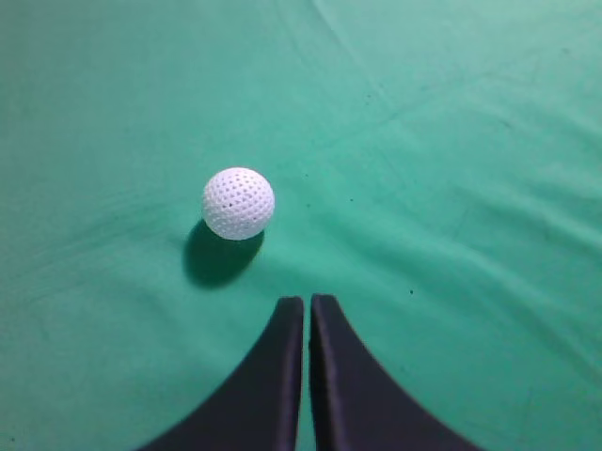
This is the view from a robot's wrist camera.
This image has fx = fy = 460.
Q: What is the depth value of pixel (69, 195)?
A) 1 inch B) 11 inches C) 5 inches D) 2 inches
A: B
Q: What's the range from the camera to pixel (578, 74)?
A) 13 inches B) 20 inches
A: A
Q: Range to pixel (523, 106)?
A) 12 inches B) 20 inches C) 32 inches
A: A
Q: What's the distance to pixel (207, 233) from the camera position?
A) 2 inches B) 5 inches C) 11 inches D) 1 inch
A: C
Q: Report the depth value at pixel (157, 97).
A) 6 inches B) 12 inches C) 9 inches
A: B
